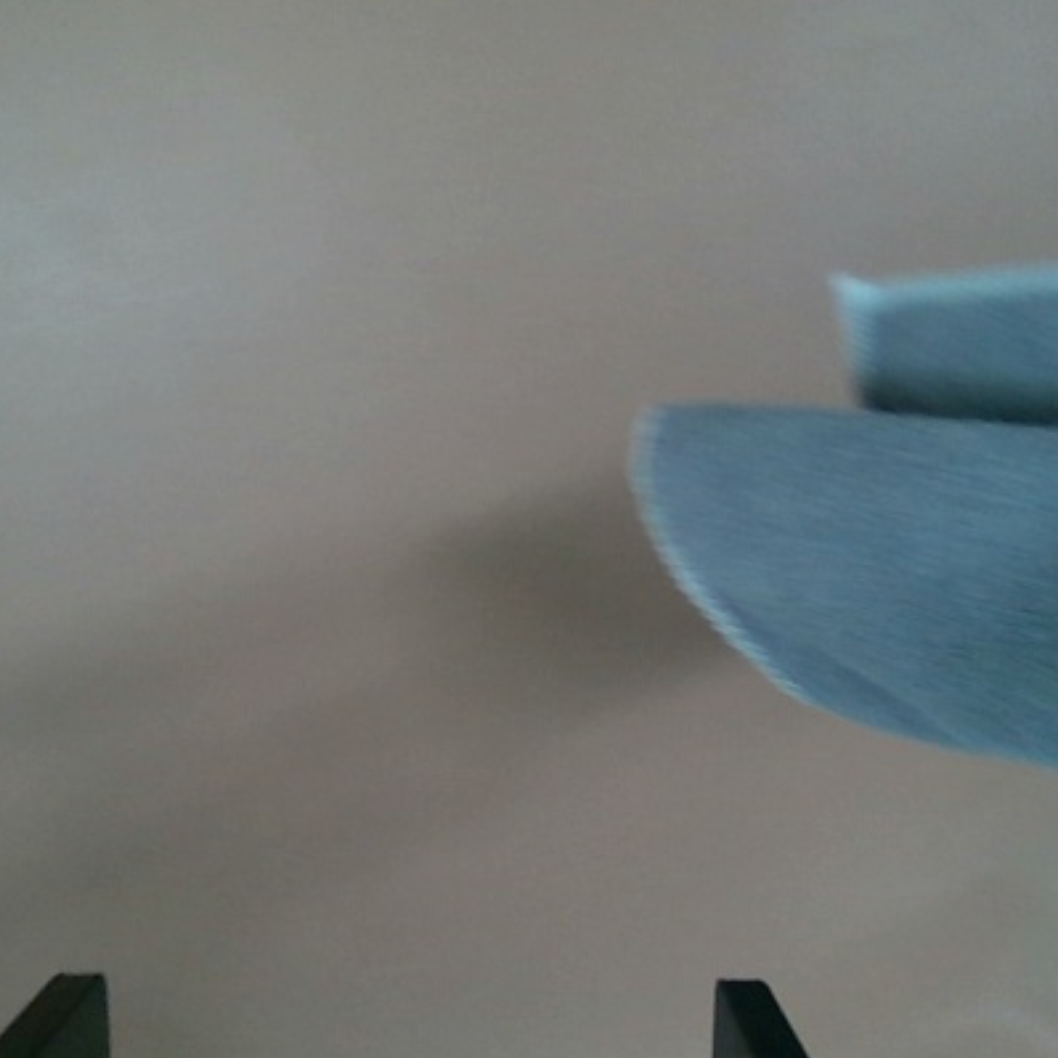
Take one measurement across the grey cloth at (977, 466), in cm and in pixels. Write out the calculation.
Physical span ~ 11.6 cm
Edges: (977, 277), (977, 751)
Span in pixels = 751 - 277 = 474 px
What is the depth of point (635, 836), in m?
0.575
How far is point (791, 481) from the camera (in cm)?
25.4
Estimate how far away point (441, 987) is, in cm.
55.3
